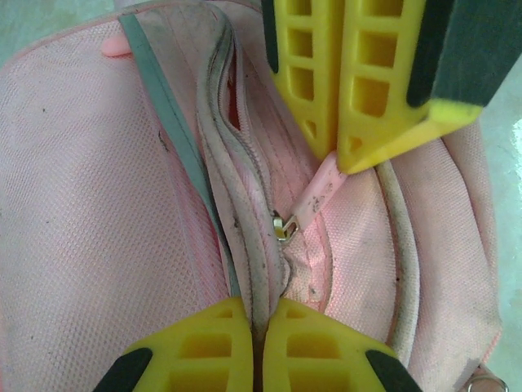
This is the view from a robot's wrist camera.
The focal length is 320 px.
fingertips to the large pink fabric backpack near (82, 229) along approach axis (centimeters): 3.6
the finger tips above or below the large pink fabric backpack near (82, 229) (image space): below
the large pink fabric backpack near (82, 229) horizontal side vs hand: left
